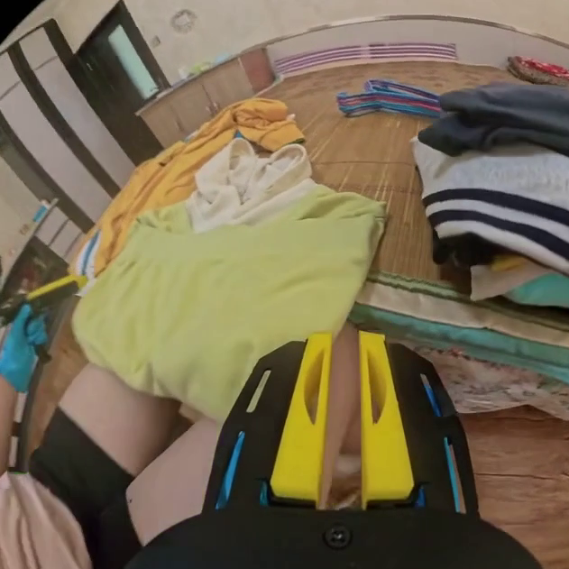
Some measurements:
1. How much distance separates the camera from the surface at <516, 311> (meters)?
I'd say 0.200 m.
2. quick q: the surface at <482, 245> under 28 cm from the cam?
Yes
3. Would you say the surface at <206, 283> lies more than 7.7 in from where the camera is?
Yes
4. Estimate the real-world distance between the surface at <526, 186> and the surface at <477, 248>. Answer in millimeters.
My estimate is 65 mm.
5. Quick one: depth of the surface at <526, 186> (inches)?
Somewhere near 4.9 in.
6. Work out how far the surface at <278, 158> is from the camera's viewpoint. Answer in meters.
The depth is 0.494 m.
